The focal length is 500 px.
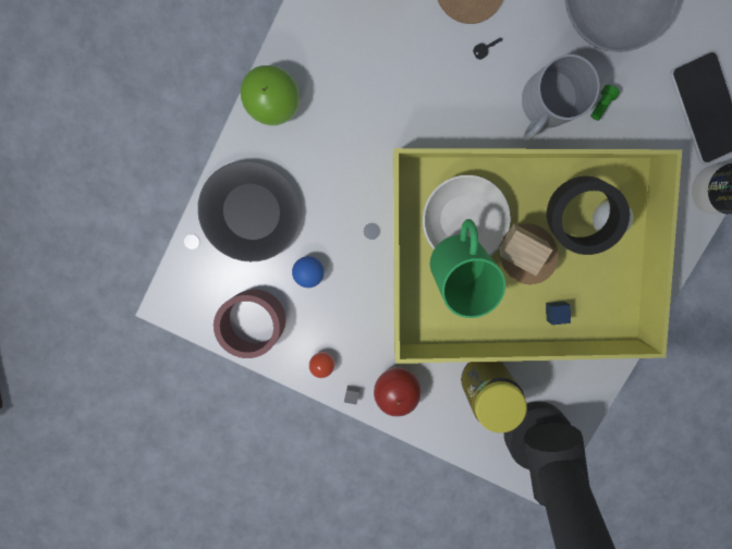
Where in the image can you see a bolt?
[605,100]

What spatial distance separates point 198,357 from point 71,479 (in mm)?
594

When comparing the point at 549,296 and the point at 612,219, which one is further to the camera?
the point at 549,296

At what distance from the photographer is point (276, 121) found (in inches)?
27.26

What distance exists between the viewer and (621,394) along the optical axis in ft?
5.336

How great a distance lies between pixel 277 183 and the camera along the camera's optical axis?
0.742 metres

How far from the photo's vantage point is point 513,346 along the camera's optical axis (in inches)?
29.64

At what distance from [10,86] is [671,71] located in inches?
67.61

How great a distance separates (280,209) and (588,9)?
0.537 metres

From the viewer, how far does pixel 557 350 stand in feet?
2.396

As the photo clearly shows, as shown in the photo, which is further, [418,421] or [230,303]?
[418,421]

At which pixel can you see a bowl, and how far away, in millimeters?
(464,205), 742 millimeters

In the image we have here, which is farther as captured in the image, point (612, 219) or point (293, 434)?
point (293, 434)

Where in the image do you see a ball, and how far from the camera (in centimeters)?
[307, 271], 72.5 centimeters

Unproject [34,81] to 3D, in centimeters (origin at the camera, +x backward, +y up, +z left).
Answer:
(-154.0, 56.0, 95.5)

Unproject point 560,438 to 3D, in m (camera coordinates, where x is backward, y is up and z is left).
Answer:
(-0.681, -0.232, -0.274)

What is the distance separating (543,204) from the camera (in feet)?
2.432

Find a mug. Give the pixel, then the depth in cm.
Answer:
(470, 279), 72.6 cm

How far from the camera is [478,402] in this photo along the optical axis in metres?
0.667

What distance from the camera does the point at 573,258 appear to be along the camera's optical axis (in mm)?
752

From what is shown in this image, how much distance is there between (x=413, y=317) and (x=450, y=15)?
0.446m
